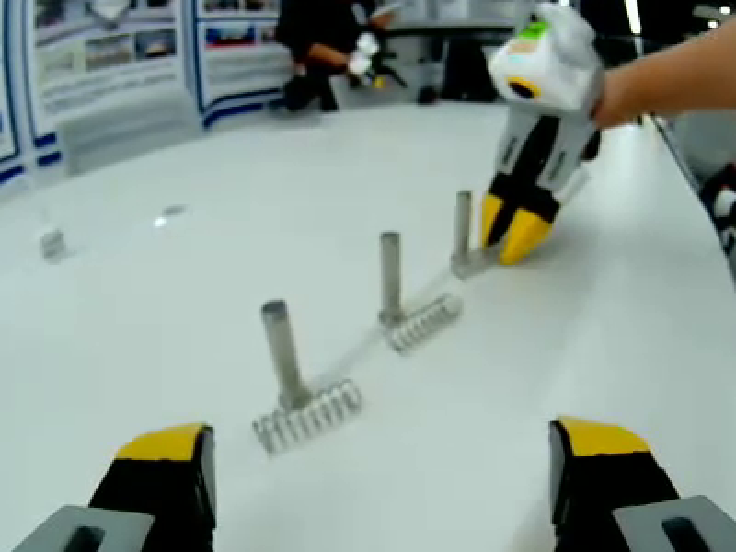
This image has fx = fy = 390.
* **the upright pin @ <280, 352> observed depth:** 6.6 inches.
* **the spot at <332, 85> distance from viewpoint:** 54.3 inches.
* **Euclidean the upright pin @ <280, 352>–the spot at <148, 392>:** 3.7 inches.
